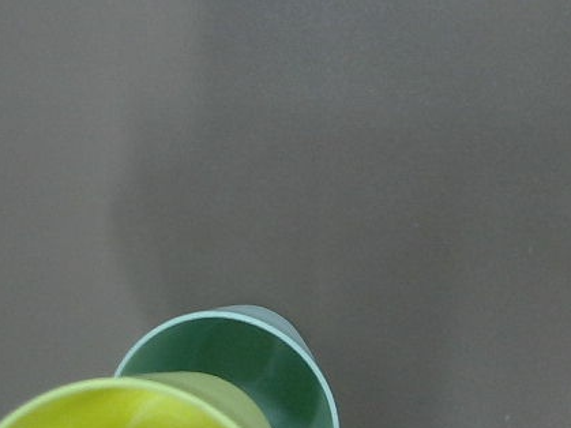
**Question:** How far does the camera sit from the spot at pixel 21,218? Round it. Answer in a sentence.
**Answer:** From the lens, the spot at pixel 21,218 is about 30 cm away.

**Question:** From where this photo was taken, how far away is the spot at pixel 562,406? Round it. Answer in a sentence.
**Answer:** The camera is separated from the spot at pixel 562,406 by 29 cm.

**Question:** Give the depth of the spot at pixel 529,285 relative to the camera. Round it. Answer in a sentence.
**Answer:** The range from the camera to the spot at pixel 529,285 is 29 cm.

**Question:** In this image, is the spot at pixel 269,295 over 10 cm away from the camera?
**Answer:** yes

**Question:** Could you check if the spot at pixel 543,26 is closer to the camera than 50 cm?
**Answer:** yes

